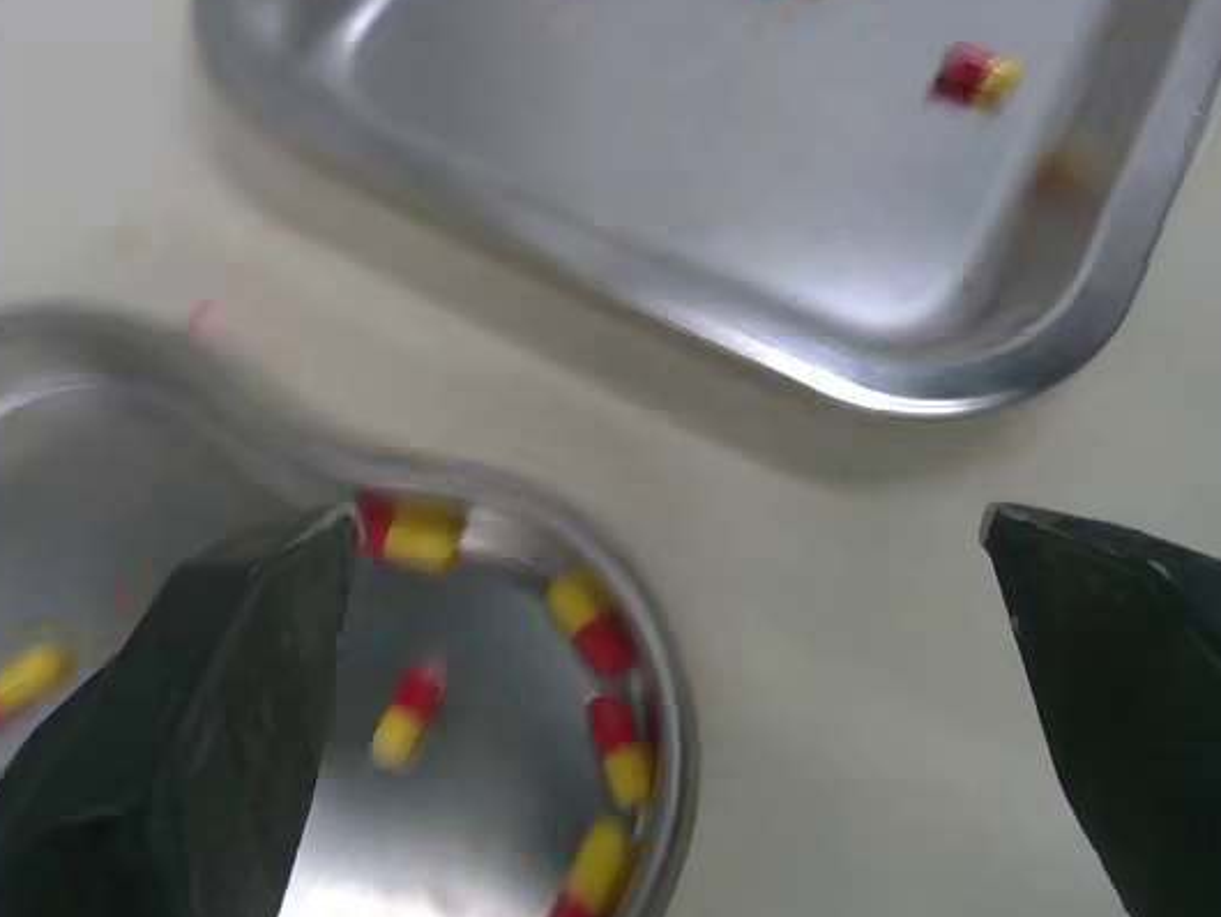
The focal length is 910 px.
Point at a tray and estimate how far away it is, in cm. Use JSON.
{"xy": [715, 148], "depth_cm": 21.8}
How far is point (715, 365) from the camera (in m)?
0.193
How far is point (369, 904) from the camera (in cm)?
16.1
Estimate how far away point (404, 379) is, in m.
0.195
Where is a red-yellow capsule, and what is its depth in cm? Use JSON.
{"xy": [44, 667], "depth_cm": 18.0}
